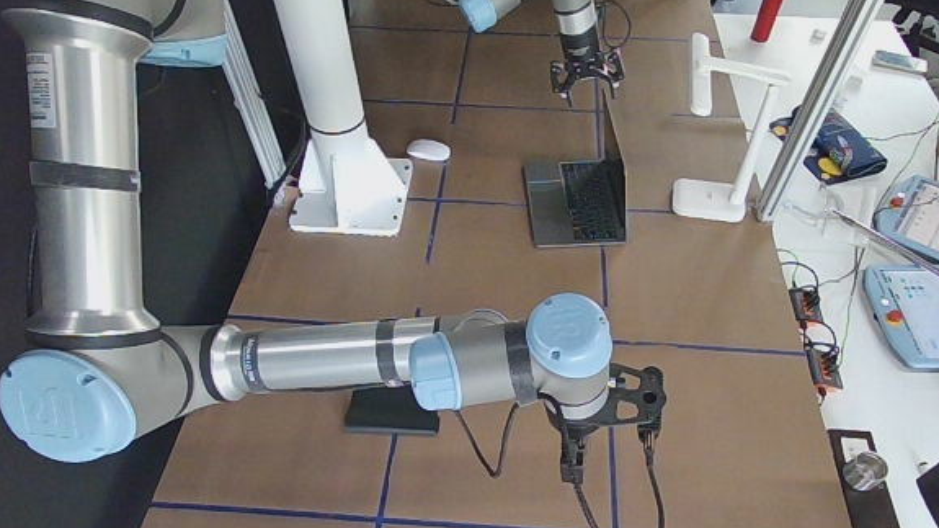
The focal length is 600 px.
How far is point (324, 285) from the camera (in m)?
1.325
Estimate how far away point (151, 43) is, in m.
0.577
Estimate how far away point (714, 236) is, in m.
1.412
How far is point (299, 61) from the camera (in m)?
1.163
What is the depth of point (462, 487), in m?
1.058
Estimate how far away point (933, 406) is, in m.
1.266
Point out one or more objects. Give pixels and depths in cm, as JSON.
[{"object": "grey laptop", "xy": [572, 203], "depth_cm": 146.7}, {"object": "orange black electronics board", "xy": [823, 360], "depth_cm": 128.8}, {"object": "white computer mouse", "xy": [428, 149], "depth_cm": 156.5}, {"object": "blue space pattern pouch", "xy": [838, 149], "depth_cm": 172.4}, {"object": "metal cup", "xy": [867, 469], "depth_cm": 108.6}, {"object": "white desk lamp", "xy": [707, 200], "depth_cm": 144.7}]
